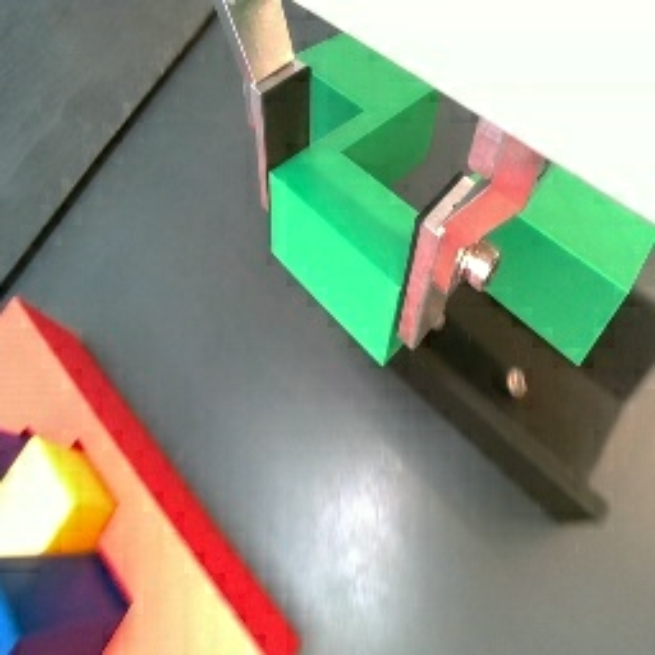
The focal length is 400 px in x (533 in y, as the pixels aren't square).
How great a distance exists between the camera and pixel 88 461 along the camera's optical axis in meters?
0.208

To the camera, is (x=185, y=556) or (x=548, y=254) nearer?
(x=548, y=254)

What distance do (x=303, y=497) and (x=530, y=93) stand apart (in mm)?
202

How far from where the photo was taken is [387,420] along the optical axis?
0.236 meters

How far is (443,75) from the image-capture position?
2.91 inches

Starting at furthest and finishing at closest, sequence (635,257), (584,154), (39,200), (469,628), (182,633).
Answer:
(39,200) > (469,628) > (182,633) > (635,257) > (584,154)

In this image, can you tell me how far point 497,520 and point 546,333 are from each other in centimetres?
8.7

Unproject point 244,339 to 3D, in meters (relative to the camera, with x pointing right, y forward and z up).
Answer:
(-0.051, 0.271, -0.004)

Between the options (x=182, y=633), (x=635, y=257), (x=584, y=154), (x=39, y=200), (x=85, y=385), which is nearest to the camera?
(x=584, y=154)

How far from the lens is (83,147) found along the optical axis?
337 millimetres

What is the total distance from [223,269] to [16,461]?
150mm

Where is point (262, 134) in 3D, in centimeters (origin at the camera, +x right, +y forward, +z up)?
(-2.1, 14.9, 5.5)

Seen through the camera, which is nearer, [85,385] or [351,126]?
[351,126]

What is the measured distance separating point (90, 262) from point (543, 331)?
321 millimetres

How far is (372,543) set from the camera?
0.718 feet

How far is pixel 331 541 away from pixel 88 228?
0.897ft

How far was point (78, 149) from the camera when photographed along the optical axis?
336mm

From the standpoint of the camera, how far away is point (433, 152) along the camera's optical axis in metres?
0.280

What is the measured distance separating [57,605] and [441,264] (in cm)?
17.2

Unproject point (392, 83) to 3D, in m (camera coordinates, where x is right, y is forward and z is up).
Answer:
(0.037, 0.201, 0.093)

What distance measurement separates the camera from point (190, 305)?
28.8 cm

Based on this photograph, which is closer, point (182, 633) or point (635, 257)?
point (635, 257)

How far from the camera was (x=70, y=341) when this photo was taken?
0.276 m
